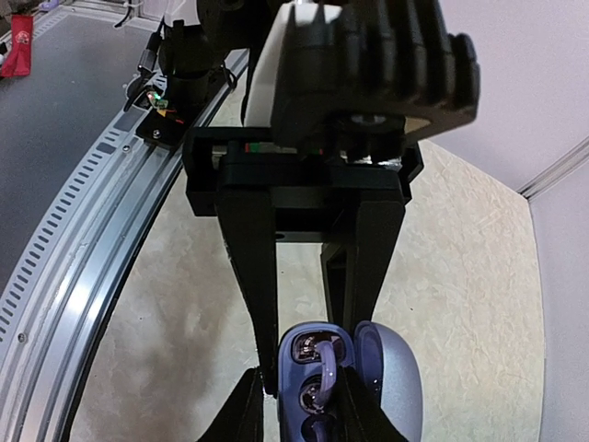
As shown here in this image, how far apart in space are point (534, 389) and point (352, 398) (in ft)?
1.915

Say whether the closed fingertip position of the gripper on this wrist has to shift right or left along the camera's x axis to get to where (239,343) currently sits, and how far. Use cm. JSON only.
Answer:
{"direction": "left", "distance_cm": 6.2}

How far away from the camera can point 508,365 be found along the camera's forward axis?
40.1 cm

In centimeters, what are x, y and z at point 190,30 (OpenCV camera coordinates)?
(-12.1, -21.6, 30.1)

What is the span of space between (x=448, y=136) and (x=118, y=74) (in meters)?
0.669

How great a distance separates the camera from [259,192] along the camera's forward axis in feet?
0.348

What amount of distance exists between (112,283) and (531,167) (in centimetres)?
85.3

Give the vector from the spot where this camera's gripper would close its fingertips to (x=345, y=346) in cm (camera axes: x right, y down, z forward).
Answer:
(1.6, -1.0, 0.6)

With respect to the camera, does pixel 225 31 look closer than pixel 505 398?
Yes

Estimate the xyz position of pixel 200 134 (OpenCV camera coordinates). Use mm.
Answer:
(-38, -34, 118)

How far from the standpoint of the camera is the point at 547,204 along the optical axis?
0.587 meters

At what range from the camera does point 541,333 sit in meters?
0.453

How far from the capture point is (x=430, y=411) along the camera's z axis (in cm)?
33.5

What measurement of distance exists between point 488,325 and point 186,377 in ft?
1.466

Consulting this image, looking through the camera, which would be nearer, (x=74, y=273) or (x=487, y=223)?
(x=74, y=273)

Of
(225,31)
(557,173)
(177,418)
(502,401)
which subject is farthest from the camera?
(557,173)

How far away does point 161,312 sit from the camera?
30.6 centimetres

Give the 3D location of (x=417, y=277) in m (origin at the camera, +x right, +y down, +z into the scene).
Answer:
(0.174, 0.083, 0.423)

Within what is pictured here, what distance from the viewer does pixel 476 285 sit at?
0.451m

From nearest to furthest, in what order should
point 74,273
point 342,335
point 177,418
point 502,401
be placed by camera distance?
1. point 342,335
2. point 177,418
3. point 74,273
4. point 502,401

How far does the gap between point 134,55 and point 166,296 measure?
436mm

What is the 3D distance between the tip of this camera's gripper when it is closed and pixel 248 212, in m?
0.059

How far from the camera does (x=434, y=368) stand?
0.365 meters

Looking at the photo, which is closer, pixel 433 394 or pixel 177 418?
pixel 177 418

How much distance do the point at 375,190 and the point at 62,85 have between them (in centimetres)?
55.1

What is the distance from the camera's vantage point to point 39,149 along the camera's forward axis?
1.100 feet

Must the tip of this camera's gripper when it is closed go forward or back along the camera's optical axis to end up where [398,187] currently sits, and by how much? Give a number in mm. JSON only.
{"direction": "forward", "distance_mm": 22}
